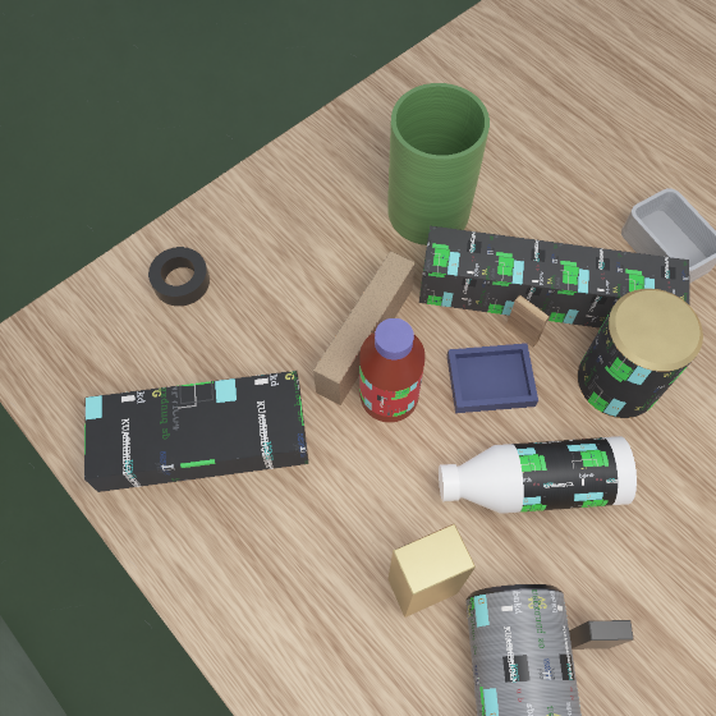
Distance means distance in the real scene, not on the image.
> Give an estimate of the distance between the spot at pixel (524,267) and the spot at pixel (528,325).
5.2 centimetres
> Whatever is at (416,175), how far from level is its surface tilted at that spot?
90 degrees
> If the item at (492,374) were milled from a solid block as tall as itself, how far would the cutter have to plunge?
0.9 centimetres
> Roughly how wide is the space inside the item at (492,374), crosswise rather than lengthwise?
4.6 centimetres
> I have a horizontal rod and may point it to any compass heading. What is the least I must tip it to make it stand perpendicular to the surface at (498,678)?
49 degrees
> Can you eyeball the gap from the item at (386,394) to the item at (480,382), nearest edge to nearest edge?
3.0 centimetres
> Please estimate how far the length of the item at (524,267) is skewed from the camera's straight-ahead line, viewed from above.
80 degrees
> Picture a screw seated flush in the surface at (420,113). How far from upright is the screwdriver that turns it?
90 degrees
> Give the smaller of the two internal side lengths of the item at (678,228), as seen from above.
4.9 centimetres
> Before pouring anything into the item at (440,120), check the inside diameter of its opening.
7.7 centimetres
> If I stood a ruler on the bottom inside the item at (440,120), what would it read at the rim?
12.7 centimetres
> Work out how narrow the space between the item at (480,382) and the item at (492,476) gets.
4.5 centimetres
